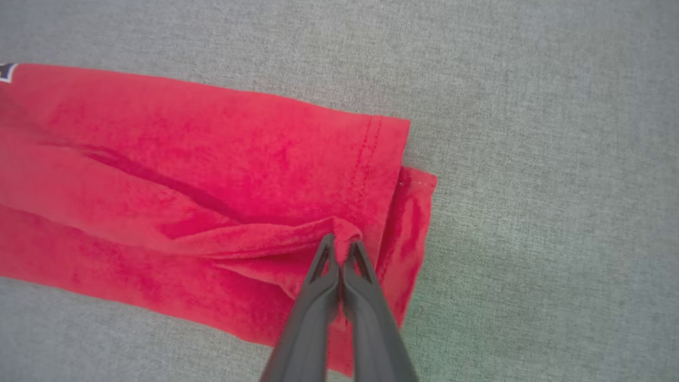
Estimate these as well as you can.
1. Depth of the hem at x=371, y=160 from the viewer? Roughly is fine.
11 centimeters
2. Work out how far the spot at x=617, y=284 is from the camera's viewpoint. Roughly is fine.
12 centimeters
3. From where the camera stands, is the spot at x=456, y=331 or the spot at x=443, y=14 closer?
The spot at x=456, y=331
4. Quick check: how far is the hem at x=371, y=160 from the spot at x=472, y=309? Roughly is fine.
8 centimeters
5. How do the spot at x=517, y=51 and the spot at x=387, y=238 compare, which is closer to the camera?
The spot at x=387, y=238
